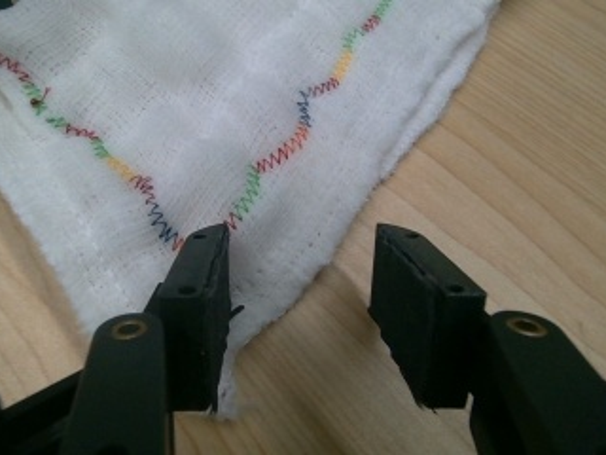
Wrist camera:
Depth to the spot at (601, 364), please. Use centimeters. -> The depth is 11.9 centimeters.
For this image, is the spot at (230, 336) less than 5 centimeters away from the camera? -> no
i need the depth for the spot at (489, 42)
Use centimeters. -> It's 16.5 centimeters away.
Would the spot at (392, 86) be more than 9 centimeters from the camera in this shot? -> yes
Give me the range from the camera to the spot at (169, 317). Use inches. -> Roughly 2.6 inches from the viewpoint.
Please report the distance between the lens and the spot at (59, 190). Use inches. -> It's roughly 3.7 inches from the lens.
